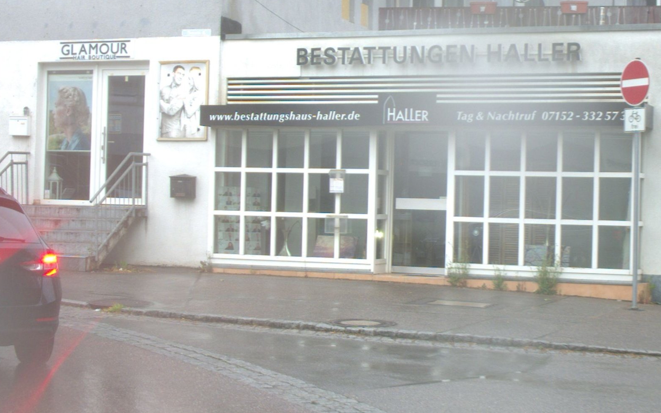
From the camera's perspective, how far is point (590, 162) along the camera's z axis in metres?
20.9

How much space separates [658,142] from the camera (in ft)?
65.9

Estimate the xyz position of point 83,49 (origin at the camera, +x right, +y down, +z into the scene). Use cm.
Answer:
(-406, -256, 2373)

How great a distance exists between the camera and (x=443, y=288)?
20.3 metres

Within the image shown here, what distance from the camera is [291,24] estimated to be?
24.9 m

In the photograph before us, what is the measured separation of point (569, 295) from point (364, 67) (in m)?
4.70

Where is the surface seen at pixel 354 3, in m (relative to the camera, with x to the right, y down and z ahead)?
(0.47, -3.94, 28.17)

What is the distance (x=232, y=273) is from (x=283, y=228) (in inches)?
43.5

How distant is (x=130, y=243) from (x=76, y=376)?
12.2m

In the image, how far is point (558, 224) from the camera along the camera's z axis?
20202 mm

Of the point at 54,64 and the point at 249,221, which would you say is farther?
the point at 54,64

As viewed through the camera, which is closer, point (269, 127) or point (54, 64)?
point (269, 127)

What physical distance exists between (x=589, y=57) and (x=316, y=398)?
11064 millimetres

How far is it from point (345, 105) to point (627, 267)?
16.0 feet

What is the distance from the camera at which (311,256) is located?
2173 cm

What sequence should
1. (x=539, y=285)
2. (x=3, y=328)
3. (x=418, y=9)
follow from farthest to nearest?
(x=418, y=9) → (x=539, y=285) → (x=3, y=328)

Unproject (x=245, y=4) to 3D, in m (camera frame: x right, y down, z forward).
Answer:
(-1.36, -3.20, 22.99)

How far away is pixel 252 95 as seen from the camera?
22891 mm

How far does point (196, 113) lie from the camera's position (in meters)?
23.0

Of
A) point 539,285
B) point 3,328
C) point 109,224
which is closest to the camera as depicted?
point 3,328

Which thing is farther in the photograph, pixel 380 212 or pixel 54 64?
pixel 54 64

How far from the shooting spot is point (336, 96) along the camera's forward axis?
22681 millimetres

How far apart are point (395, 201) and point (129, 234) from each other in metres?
4.16
